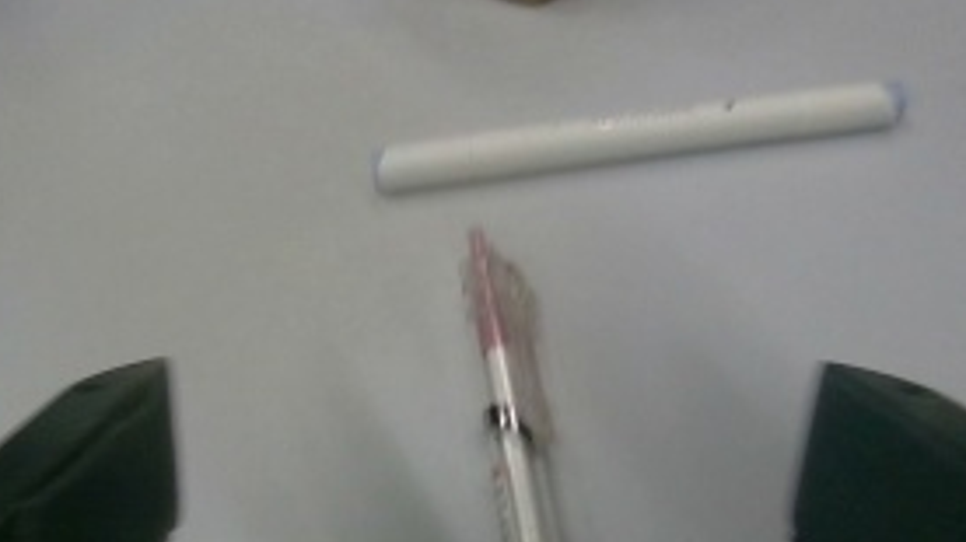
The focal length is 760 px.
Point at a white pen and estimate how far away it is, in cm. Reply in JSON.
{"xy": [638, 134], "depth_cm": 20.7}
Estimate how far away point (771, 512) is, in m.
0.160
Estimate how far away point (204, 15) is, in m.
0.273
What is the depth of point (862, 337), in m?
0.179
